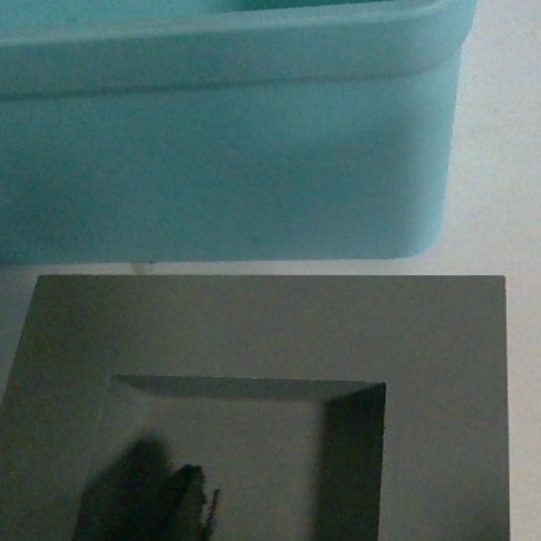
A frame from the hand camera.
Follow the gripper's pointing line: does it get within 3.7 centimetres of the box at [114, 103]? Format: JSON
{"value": false}

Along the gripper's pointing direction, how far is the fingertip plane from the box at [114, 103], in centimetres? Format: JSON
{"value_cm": 6.1}

